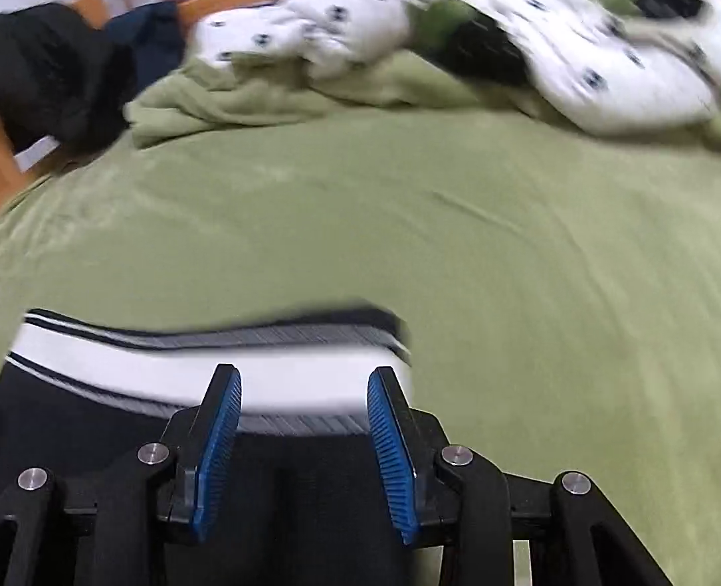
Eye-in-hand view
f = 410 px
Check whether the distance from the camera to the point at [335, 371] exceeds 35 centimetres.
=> no
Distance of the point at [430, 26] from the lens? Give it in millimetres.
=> about 491 millimetres
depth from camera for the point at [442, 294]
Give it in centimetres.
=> about 29.6 centimetres
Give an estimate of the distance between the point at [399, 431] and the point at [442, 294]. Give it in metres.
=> about 0.213 metres
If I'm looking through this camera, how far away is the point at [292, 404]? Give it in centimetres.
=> about 18.0 centimetres
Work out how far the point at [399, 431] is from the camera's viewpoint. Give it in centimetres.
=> about 9.1 centimetres
